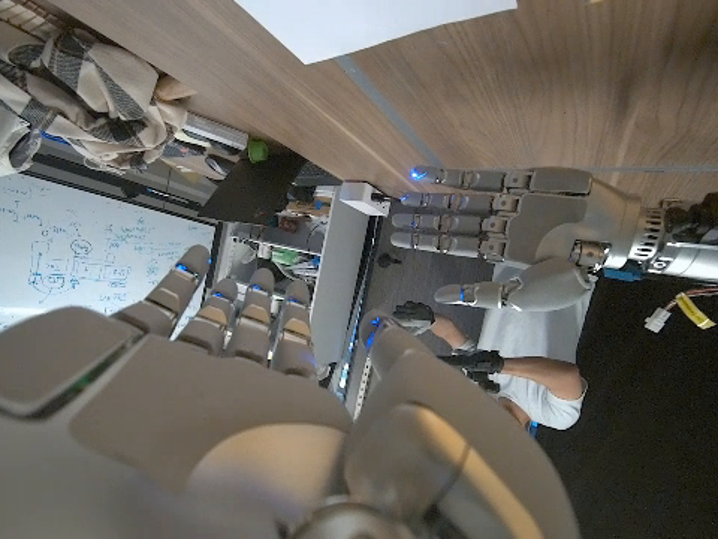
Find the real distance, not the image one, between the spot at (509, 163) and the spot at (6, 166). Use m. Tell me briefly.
A string stretched from the spot at (509, 163) to the spot at (6, 166) would measure 1.512 meters.

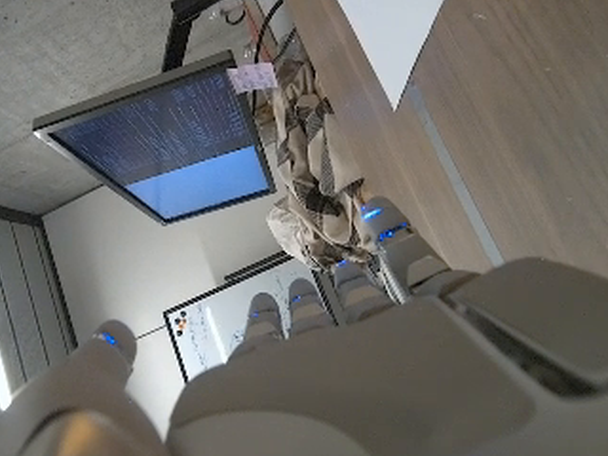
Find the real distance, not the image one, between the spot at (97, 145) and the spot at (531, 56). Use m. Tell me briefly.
A string stretched from the spot at (97, 145) to the spot at (531, 56) would measure 0.771 meters.

